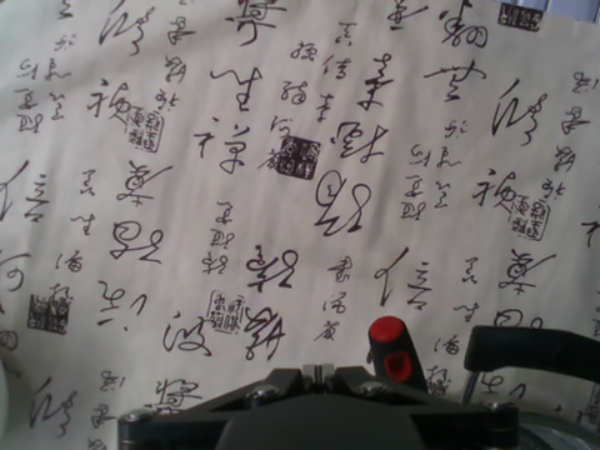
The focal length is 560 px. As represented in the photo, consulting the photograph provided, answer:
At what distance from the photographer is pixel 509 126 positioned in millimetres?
425

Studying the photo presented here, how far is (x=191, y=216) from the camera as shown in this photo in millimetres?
449

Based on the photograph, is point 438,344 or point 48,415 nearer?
point 438,344

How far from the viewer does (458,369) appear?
44.2 centimetres

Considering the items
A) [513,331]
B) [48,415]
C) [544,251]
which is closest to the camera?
[513,331]

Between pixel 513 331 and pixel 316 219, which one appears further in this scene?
pixel 316 219

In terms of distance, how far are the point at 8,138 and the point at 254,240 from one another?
20.8cm

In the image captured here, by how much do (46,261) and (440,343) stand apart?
316 mm

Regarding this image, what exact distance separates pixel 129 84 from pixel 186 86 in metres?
0.04

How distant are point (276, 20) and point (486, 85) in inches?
6.60

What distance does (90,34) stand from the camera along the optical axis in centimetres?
43.8

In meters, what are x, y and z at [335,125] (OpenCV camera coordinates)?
(0.028, -0.077, 0.436)

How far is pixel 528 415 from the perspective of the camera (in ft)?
1.16

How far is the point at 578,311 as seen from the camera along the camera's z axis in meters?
0.43

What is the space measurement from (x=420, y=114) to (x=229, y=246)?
0.18 m

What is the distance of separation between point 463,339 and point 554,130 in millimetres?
176

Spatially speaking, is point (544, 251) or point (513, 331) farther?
point (544, 251)

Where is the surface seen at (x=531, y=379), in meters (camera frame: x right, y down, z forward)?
(0.180, 0.120, 0.434)

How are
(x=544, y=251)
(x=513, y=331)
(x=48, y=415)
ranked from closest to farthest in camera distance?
(x=513, y=331)
(x=544, y=251)
(x=48, y=415)

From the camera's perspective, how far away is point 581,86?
41.9 centimetres

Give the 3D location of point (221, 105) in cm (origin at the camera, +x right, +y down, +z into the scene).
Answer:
(-6.0, -9.3, 44.1)

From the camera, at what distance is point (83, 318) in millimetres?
460

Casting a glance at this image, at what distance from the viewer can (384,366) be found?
0.960 ft
